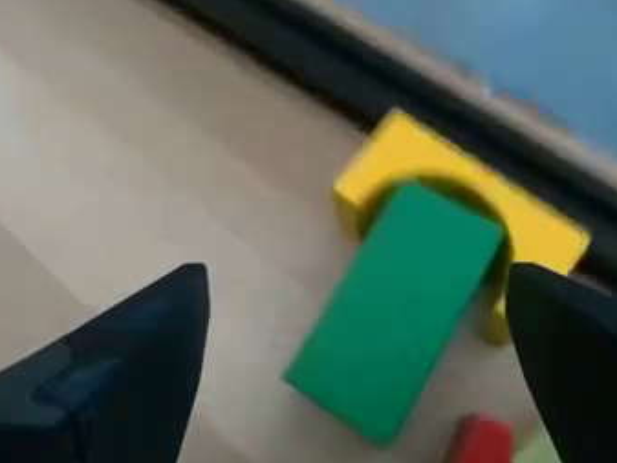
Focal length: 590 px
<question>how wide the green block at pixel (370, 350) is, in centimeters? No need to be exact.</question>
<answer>~3 centimeters</answer>
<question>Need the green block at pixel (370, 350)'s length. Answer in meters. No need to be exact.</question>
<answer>~0.06 meters</answer>
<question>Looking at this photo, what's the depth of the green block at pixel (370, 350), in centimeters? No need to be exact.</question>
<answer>~14 centimeters</answer>
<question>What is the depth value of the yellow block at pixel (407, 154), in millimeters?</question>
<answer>~161 millimeters</answer>
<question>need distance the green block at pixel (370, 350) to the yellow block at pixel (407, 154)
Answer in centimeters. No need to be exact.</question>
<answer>~5 centimeters</answer>
